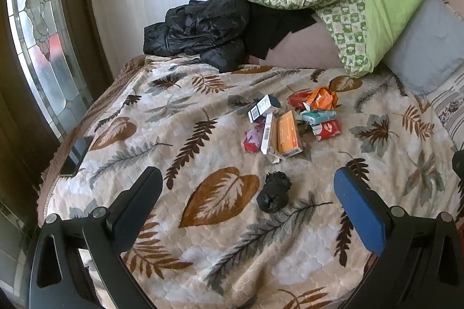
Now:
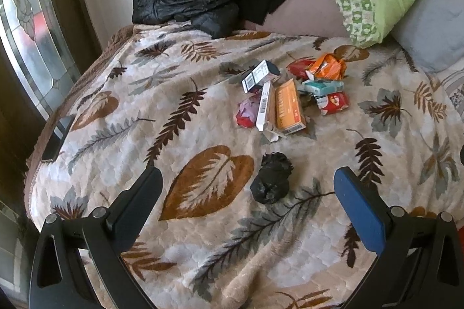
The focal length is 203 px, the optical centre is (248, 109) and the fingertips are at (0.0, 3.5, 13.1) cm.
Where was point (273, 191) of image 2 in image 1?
[275, 201]
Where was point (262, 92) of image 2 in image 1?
[266, 122]
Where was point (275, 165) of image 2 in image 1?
[276, 181]
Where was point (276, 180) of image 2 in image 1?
[278, 193]
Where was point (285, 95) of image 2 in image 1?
[285, 124]
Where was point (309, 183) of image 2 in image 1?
[305, 196]
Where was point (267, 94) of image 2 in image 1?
[270, 124]
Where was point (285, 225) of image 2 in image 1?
[285, 229]
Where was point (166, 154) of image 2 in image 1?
[184, 173]
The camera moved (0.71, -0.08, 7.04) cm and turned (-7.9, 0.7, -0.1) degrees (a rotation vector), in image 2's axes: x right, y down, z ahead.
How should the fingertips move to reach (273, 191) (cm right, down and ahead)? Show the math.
In image 1: (275, 201)
Lens distortion: too large to triangulate
Depth by eye ~ 24.9 cm
Right of the camera ~ 3.2 cm
Down from the camera ~ 10.8 cm
Offset = (right, down, depth) - fingertips = (3.2, 10.8, 24.9) - (0.0, 3.5, 13.1) = (3.2, 7.3, 11.8) cm
Is that point where the fingertips would close? no
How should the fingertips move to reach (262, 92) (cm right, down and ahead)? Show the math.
In image 1: (266, 122)
Lens distortion: small
With the camera's turn undone = (266, 122) rotated by (7.9, -0.7, 0.1) degrees = (264, 94)
Parallax in x = 264 - 262 = 2 px, too small to triangulate
Depth by eye ~ 38.2 cm
Right of the camera = (x - centre x) * depth / focal length = (262 - 248) * 38.2 / 203 = 2.6 cm
Down from the camera = (y - centre y) * depth / focal length = (92 - 109) * 38.2 / 203 = -3.2 cm
Offset = (right, down, depth) - fingertips = (2.6, -3.2, 38.2) - (0.0, 3.5, 13.1) = (2.6, -6.7, 25.1) cm
Is that point where the fingertips would close? no
